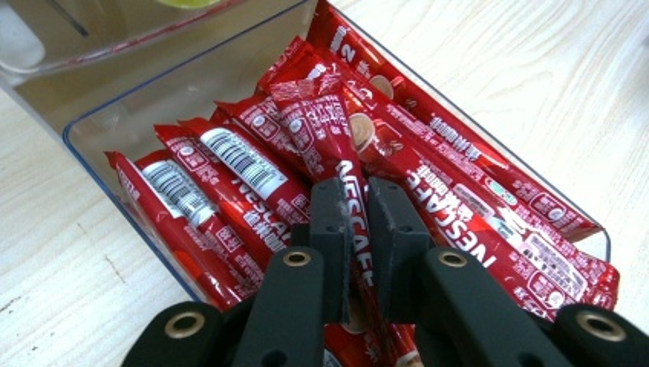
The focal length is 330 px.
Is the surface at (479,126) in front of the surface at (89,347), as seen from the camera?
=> Nope
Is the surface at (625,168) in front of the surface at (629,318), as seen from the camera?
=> Nope
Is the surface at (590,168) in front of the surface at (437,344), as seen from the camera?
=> Nope
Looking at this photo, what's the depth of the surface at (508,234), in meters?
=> 0.111 m
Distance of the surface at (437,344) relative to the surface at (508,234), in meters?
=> 0.063 m
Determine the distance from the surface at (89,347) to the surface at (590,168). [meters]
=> 0.300 m
